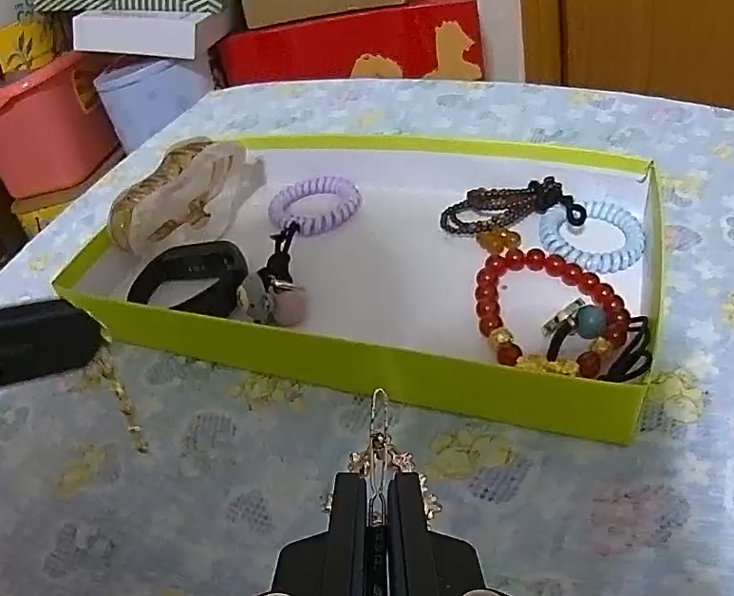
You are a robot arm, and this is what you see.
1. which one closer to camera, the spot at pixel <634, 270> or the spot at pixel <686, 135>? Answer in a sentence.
Of the spot at pixel <634, 270> and the spot at pixel <686, 135>, the shallower in depth is the spot at pixel <634, 270>.
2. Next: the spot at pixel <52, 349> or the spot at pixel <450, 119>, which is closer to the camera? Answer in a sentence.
Comparing how far the spot at pixel <52, 349> and the spot at pixel <450, 119> are from the camera, the nearer is the spot at pixel <52, 349>.
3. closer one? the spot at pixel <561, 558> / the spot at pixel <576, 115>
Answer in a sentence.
Between the spot at pixel <561, 558> and the spot at pixel <576, 115>, the lens is nearest to the spot at pixel <561, 558>.
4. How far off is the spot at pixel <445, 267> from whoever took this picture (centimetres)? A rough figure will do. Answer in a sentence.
The distance between the lens and the spot at pixel <445, 267> is 27 centimetres.
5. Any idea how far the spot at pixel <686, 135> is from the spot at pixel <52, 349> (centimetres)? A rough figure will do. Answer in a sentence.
The 3D distance between the spot at pixel <686, 135> and the spot at pixel <52, 349> comes to 38 centimetres.
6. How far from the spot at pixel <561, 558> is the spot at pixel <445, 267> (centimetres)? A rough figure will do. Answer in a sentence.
The distance of the spot at pixel <445, 267> from the spot at pixel <561, 558> is about 15 centimetres.
